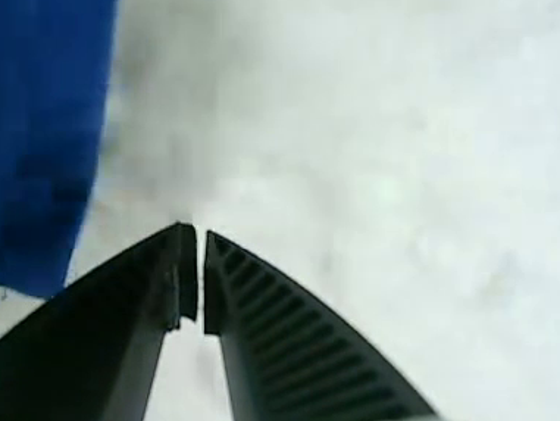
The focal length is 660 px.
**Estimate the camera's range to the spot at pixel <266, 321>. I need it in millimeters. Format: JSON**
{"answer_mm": 106}

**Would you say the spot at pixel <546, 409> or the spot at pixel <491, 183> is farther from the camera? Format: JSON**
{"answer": "spot at pixel <546, 409>"}

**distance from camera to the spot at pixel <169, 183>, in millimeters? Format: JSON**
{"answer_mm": 127}

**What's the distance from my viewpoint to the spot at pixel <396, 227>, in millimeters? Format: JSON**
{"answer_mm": 134}

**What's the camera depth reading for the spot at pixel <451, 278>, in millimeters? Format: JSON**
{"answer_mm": 144}

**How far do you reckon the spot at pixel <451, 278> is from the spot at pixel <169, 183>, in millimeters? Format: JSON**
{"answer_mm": 63}

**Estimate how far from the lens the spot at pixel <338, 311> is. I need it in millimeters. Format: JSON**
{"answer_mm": 150}

